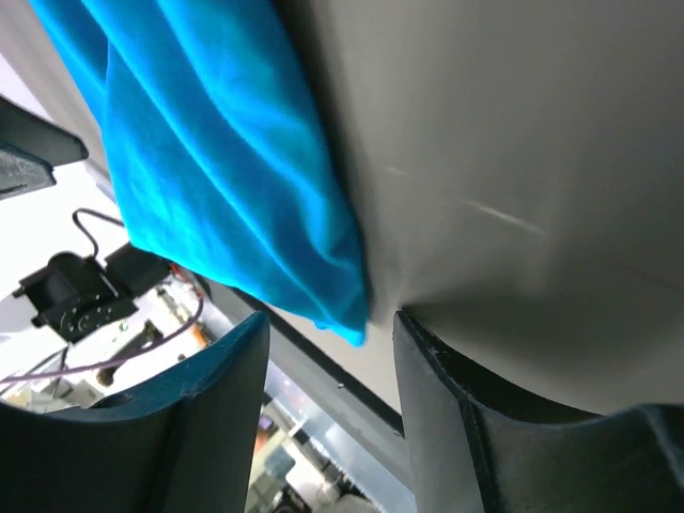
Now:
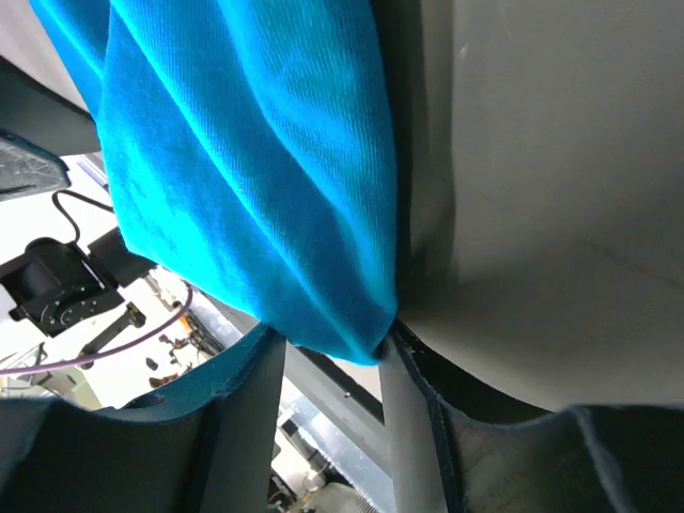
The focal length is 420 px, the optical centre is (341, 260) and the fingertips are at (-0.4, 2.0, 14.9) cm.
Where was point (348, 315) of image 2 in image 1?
[311, 277]
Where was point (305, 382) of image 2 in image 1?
[314, 388]
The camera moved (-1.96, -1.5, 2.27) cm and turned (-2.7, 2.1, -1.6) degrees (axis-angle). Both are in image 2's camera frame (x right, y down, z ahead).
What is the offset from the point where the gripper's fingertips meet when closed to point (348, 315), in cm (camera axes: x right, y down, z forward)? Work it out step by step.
Match in image 1: (311, 277)
Lens distortion: small
With the camera's turn undone = (311, 277) rotated by (2.7, -2.1, 1.6) degrees = (295, 256)
Disparity in y = 256 - 315 = -59 px
Pixels from centre = 256 - 260 = -4 px
Depth = (focal length * move down - pixels from centre * move ahead) / disparity = (420 * (-1.5) - (-4) * 2.27) / (-59) = (-630 - (-9.08)) / (-59) = -620.92 / (-59) = 10.5 cm
Right of the camera = (x - centre x) * depth / focal length = (348 - 341) * 10.5 / 420 = 0.2 cm
Down from the camera = (y - centre y) * depth / focal length = (315 - 260) * 10.5 / 420 = 1.4 cm
From the fingertips = (right, down, depth) - fingertips = (0.2, 1.4, 10.5) - (-0.4, 2.0, 14.9) = (0.6, -0.6, -4.4) cm
Would the fingertips close on that exact spot? no
